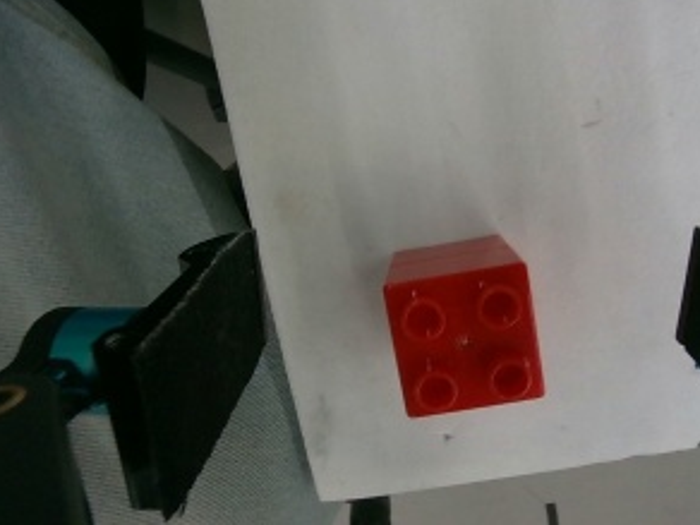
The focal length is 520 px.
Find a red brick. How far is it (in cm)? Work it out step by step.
Pixel: (461, 324)
Opposite edges: (393, 336), (532, 314)
Span in the image = √((532 - 393)² + (336 - 314)²) = 141 px
Physical span ≈ 3.0 cm
Distance from the camera = focal length × physical span / span in the image = 520 × 3.0 / 141 = 11.1 cm
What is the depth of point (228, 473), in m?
0.160
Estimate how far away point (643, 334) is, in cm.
15.4
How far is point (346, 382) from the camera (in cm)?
15.6
